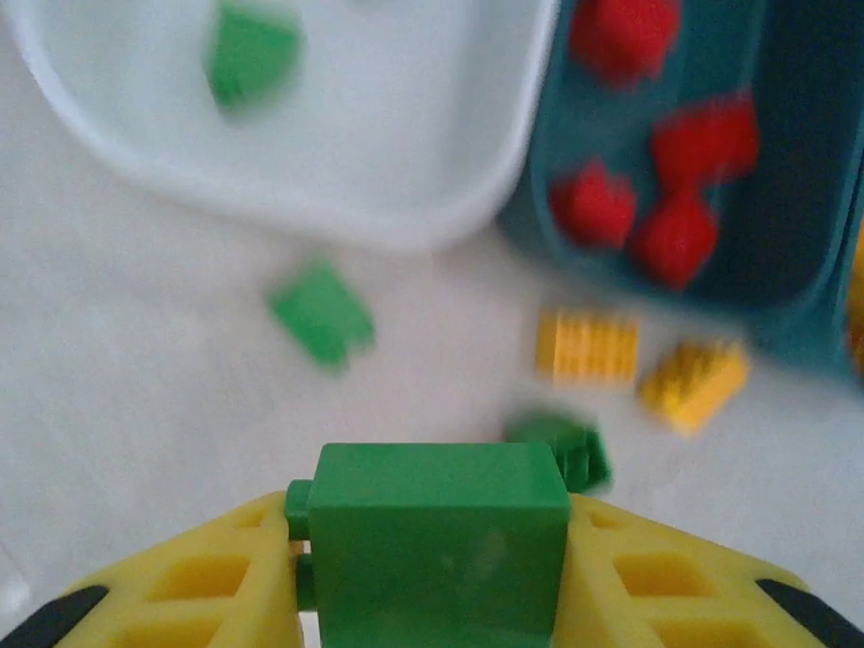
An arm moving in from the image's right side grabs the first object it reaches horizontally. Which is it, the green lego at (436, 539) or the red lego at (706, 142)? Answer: The red lego.
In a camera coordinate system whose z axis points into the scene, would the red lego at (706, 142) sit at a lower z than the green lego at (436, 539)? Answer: No.
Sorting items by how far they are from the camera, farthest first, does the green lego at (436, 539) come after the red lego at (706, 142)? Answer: Yes.
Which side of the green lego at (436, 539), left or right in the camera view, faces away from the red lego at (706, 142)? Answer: Left.
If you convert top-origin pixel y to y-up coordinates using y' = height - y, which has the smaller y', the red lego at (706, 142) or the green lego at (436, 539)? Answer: The green lego.
